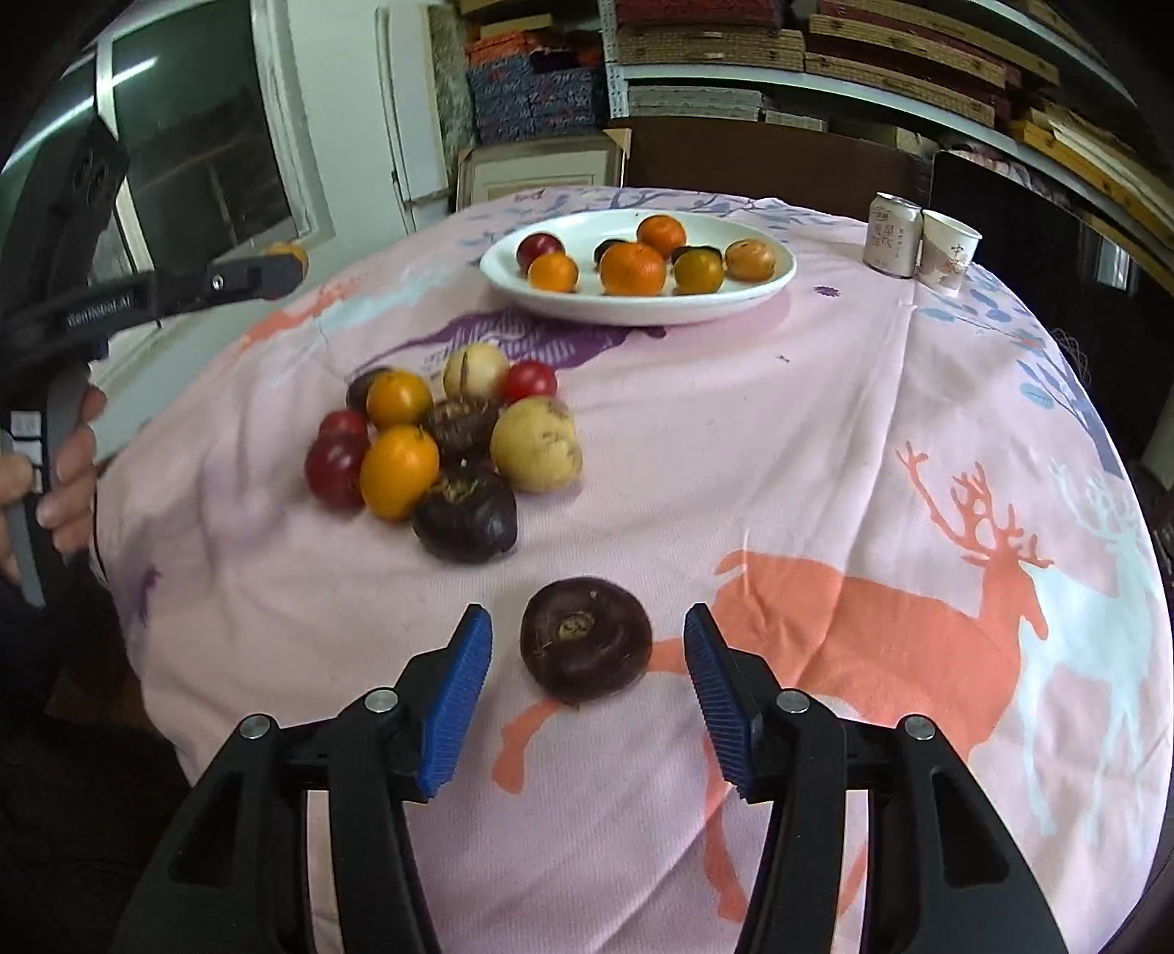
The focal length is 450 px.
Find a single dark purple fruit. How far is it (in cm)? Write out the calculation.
Pixel: (585, 643)
Edge pixels: (523, 662), (646, 613)
Size in pixels = √((646 - 523)² + (662 - 613)²) = 132 px
True size ≈ 4.0 cm
Distance from the camera = focal length · true size / size in pixels = 450 · 4.0 / 132 = 13.6 cm
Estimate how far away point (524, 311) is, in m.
0.322
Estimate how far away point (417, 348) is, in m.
0.304
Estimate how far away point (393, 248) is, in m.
0.508
